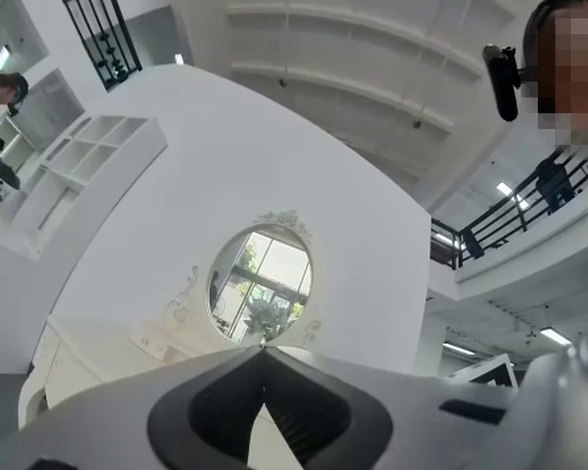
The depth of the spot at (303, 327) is 78.1cm.
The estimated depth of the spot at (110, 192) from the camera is 90.2cm.
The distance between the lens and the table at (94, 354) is 54.6cm.
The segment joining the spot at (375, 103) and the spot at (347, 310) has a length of 514.2cm.
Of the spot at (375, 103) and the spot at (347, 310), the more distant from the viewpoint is the spot at (375, 103).
